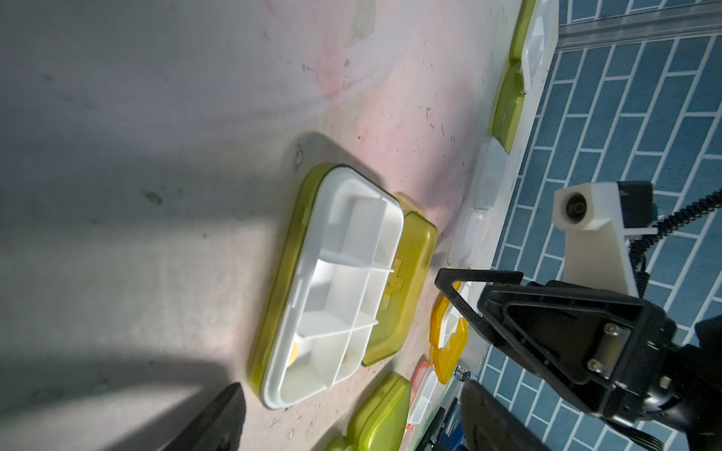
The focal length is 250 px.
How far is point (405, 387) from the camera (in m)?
0.224
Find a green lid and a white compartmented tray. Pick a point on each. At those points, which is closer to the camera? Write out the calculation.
Green lid: pixel (507, 116), depth ≈ 29.7 cm
White compartmented tray: pixel (357, 212), depth ≈ 11.2 cm
Compare the depths: 11.2 < 29.7
Answer: white compartmented tray
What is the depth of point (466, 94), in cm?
20.0
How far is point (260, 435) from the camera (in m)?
0.118
